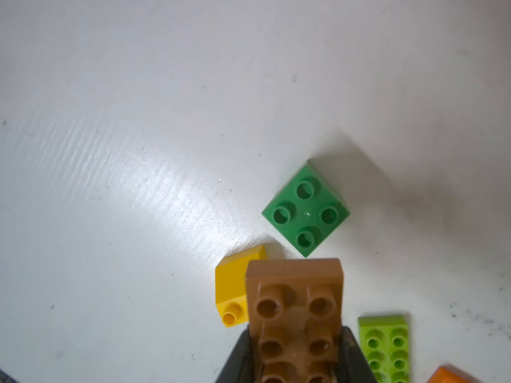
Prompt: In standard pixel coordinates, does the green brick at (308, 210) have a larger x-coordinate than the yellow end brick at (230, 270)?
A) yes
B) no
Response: A

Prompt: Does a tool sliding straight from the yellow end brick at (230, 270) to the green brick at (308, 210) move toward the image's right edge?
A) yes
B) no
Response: A

